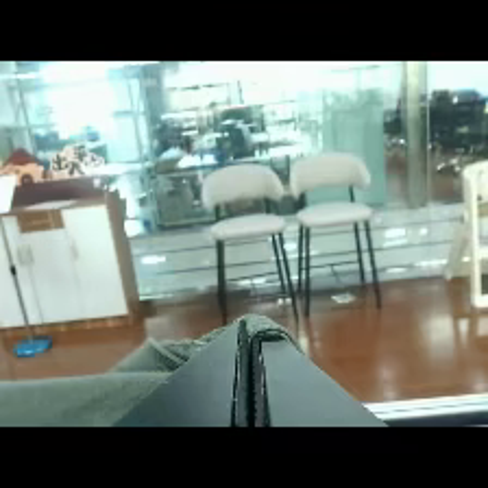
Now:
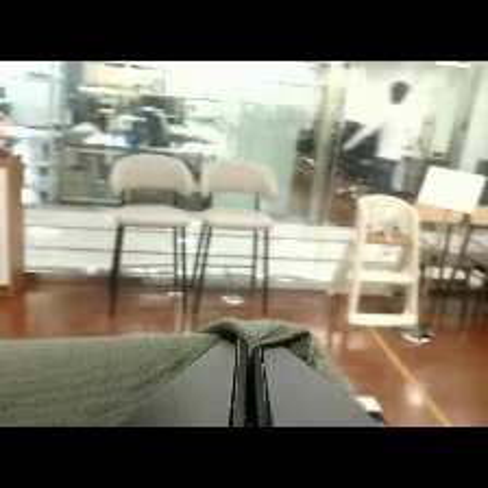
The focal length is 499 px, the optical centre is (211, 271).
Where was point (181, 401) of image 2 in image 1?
on the gripper
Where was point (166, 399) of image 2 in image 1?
on the gripper
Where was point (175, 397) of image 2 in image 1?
on the gripper
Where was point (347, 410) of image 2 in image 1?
on the gripper
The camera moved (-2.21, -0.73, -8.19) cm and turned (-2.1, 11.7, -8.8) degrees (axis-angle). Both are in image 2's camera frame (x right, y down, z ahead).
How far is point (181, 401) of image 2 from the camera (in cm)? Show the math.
Same point in image 1: it moves with the camera, so can't triangulate
Estimated depth ≈ 11.2 cm
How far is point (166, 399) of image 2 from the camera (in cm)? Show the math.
Same point in image 1: it moves with the camera, so can't triangulate
Estimated depth ≈ 11.2 cm
